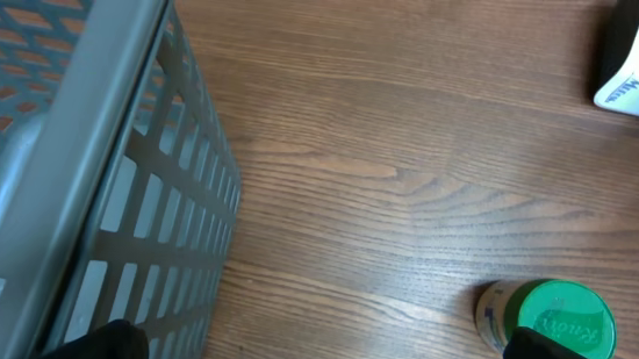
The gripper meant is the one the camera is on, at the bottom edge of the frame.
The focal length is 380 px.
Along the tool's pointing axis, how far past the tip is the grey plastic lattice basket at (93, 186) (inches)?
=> About 0.3 in along the axis.
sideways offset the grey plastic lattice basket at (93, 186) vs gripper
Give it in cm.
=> Approximately 5.0 cm left.
